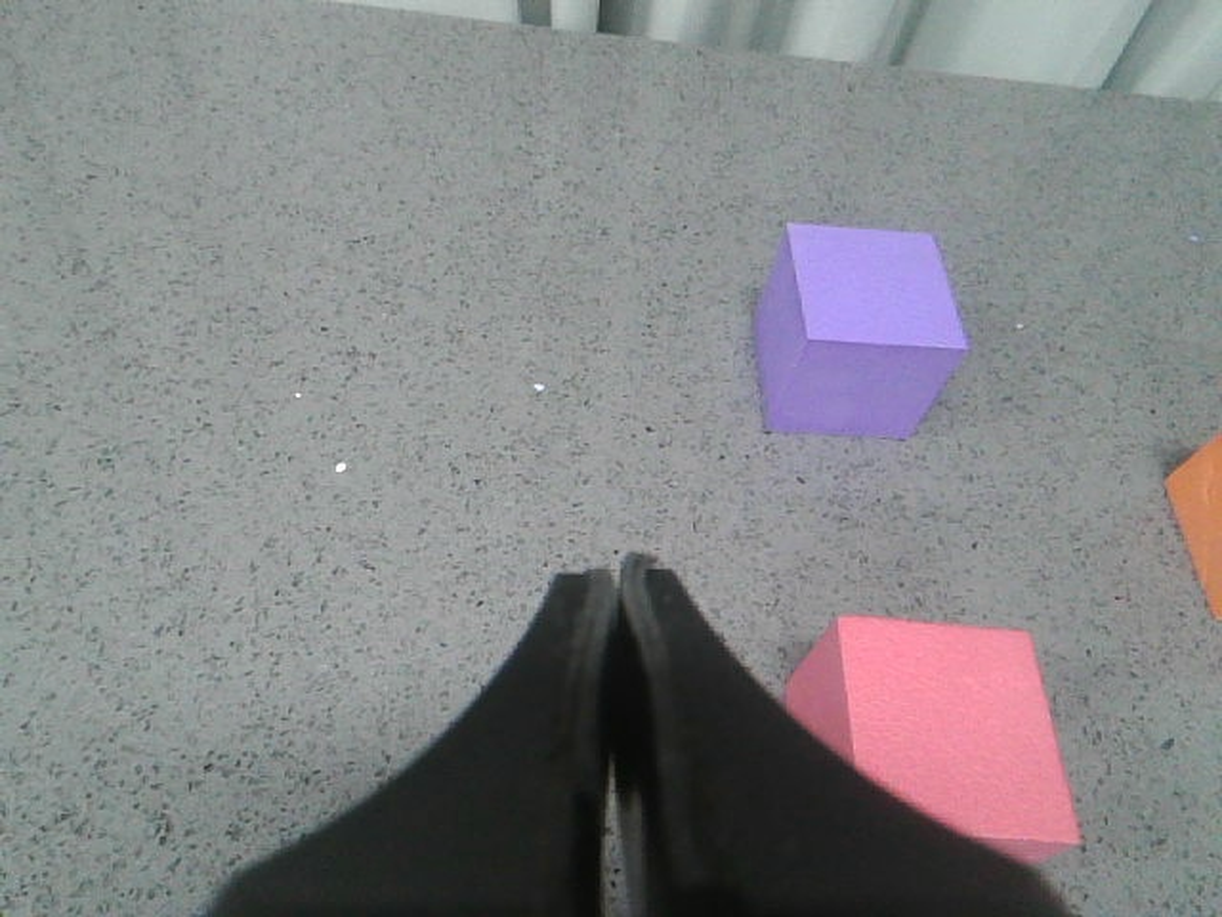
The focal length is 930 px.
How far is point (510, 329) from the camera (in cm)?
40.4
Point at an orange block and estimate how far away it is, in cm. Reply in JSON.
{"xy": [1194, 486], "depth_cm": 37.6}
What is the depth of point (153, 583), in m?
0.32
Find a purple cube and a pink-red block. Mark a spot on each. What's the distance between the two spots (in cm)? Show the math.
Purple cube: pixel (860, 333), depth ≈ 34.4 cm
Pink-red block: pixel (936, 707), depth ≈ 26.4 cm
Offset across the image ≈ 11.2 cm
Depth offset = 34.4 - 26.4 = 8.0 cm
Total distance = √(offset across the image² + depth offset²) = √(11.2² + 8.0²) = 13.8 cm
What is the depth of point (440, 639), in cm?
32.0
